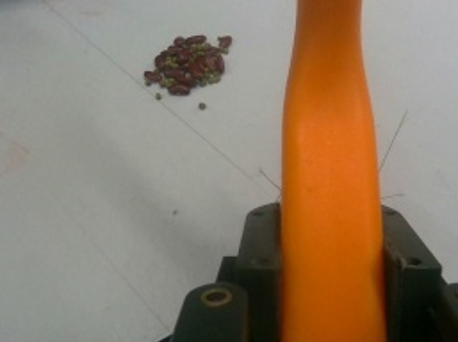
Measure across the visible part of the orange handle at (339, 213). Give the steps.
Actual size ≈ 2.2 cm
Opposite edges: (282, 213), (380, 213)
Size in pixels = 380 − 282 = 98 px
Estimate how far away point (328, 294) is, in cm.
7.9
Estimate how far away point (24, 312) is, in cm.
19.8
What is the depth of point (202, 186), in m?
0.236
